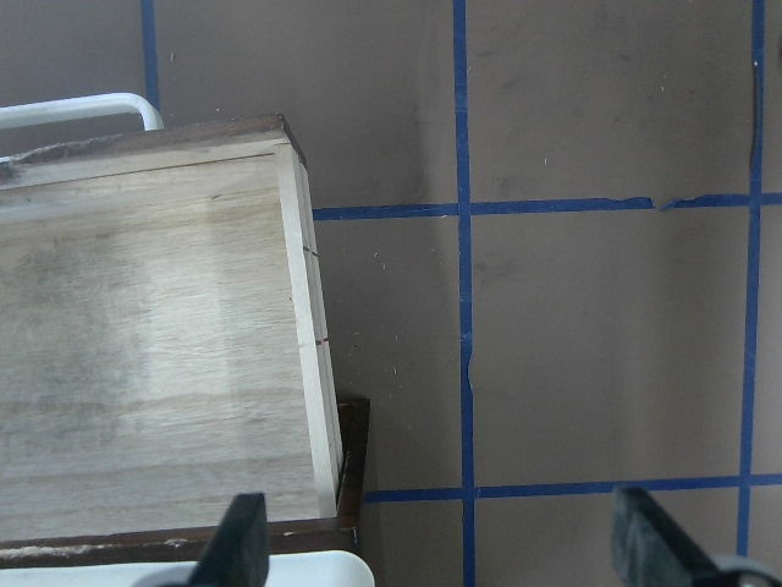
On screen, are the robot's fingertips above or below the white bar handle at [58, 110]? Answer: below
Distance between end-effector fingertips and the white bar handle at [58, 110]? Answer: 298 millimetres
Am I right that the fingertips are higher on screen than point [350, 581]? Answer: yes
